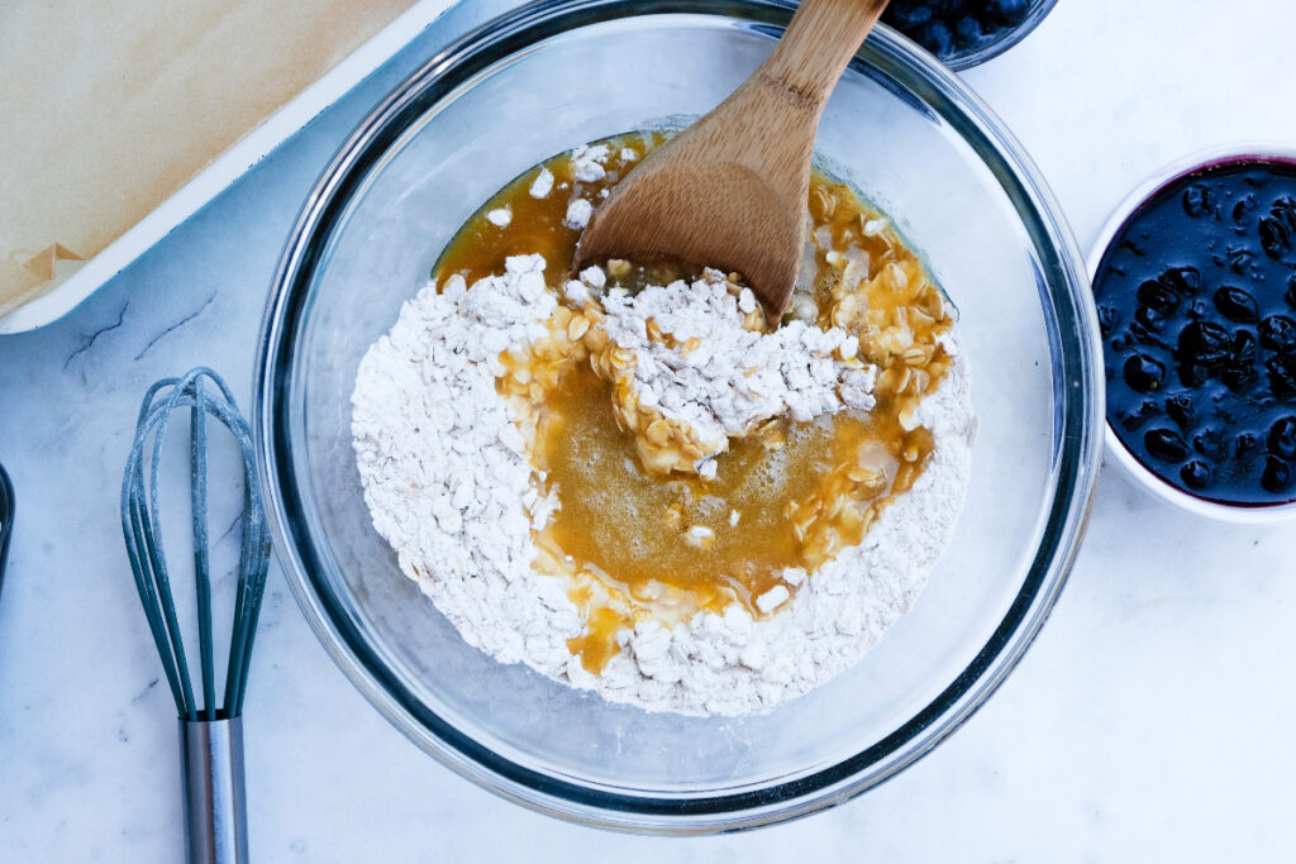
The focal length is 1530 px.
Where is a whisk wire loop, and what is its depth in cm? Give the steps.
Position in the image: (153, 553)
Opposite edges: (181, 377), (208, 719)
Size in the image = √((208 - 181)² + (719 - 377)²) = 343 px
Actual size ≈ 11.5 cm
Distance = focal length · actual size / size in the image = 1530 · 11.5 / 343 = 51.3 cm
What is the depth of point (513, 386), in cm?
48.5
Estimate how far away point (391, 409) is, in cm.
47.9
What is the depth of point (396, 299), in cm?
49.8
